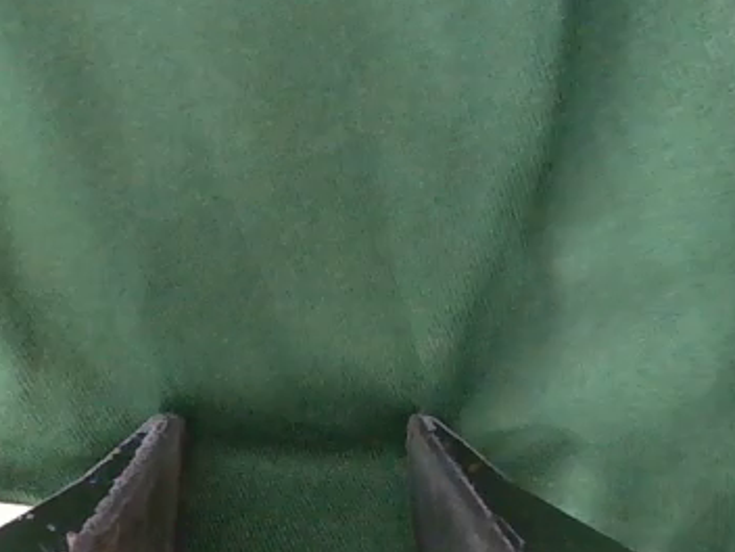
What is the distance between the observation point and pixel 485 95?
0.435 ft

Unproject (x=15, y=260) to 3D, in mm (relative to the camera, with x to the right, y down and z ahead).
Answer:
(-59, -3, 133)

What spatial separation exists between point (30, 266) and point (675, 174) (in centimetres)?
10.4

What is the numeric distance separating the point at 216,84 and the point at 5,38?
0.033 metres

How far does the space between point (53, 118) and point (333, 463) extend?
7.5 cm

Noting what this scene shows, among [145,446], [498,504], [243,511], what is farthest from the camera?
[243,511]

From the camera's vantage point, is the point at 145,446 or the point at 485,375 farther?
the point at 485,375

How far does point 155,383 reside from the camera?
138mm

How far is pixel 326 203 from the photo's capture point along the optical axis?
0.135 m

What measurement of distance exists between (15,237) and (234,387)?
44 millimetres

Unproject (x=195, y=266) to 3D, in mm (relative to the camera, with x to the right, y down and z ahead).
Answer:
(-29, -1, 135)

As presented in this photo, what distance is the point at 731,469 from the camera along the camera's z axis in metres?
0.135

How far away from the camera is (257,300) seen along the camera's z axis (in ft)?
0.447

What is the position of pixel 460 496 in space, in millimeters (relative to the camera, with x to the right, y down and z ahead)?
(12, 29, 106)

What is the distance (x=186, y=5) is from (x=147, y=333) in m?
0.053

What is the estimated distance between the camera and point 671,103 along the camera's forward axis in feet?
0.413

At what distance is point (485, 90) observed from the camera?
5.22 inches

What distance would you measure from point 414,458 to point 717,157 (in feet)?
0.216

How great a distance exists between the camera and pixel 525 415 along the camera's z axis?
14.1cm

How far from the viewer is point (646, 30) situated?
4.89 inches

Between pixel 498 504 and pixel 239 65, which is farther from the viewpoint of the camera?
pixel 239 65

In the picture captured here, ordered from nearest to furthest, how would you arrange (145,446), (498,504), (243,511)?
(498,504), (145,446), (243,511)
